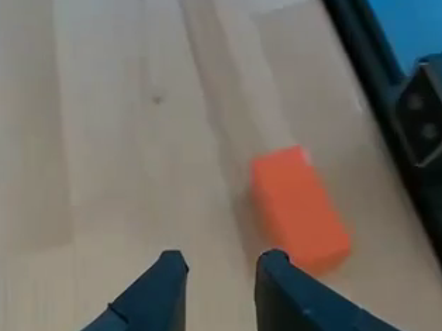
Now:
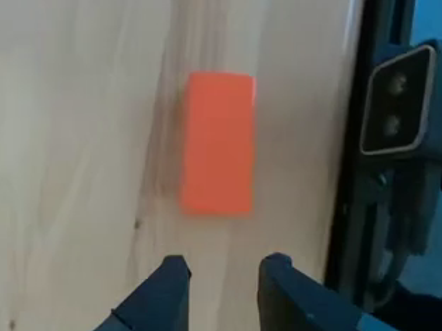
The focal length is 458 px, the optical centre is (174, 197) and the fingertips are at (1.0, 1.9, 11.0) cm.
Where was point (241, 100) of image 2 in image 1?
[299, 165]
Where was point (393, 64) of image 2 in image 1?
[403, 92]
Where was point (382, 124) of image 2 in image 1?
[419, 132]
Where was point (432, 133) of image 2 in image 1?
out of view
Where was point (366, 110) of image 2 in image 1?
[401, 134]
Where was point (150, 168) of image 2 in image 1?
[249, 252]
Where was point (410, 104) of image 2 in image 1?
[433, 109]
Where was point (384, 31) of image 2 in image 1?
[383, 80]
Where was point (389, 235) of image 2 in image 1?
out of view
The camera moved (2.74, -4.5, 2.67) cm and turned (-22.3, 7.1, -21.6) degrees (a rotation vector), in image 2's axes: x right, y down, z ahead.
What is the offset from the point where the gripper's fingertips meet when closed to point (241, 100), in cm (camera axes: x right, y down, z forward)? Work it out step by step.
In image 1: (299, 165)
Lens distortion: small
Without the rotation = (299, 165) rotated by (22.3, -7.1, 21.6) degrees = (287, 22)
Parallax in y = 22 - 100 = -78 px
Pixels from centre = 22 - 197 = -175 px
Depth = (focal length * move down - pixels from centre * move ahead) / parallax = (458 * (-4.5) - (-175) * 2.67) / (-78) = (-2061 - (-467.25)) / (-78) = -1593.75 / (-78) = 20.4 cm
Right of the camera = (x - centre x) * depth / focal length = (241 - 174) * 20.4 / 458 = 3.0 cm
Down from the camera = (y - centre y) * depth / focal length = (100 - 197) * 20.4 / 458 = -4.3 cm
From the fingertips = (right, down, depth) - fingertips = (3.0, -4.3, 20.4) - (1.0, 1.9, 11.0) = (2.0, -6.2, 9.4) cm
Between the fingers? no
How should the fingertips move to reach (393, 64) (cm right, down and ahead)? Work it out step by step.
In image 1: (403, 92)
Lens distortion: small
Without the rotation = (403, 92) rotated by (22.3, -7.1, 21.6) degrees = (421, -10)
Parallax in y = -10 - 64 = -74 px
Pixels from centre = -10 - 197 = -207 px
Depth = (focal length * move down - pixels from centre * move ahead) / parallax = (458 * (-4.5) - (-207) * 2.67) / (-74) = (-2061 - (-552.69)) / (-74) = -1508.31 / (-74) = 20.4 cm
Right of the camera: about 9.9 cm
Down from the camera: about -6.0 cm
From the fingertips = (right, down, depth) - fingertips = (9.9, -6.0, 20.4) - (1.0, 1.9, 11.0) = (8.9, -7.9, 9.4) cm
Between the fingers? no
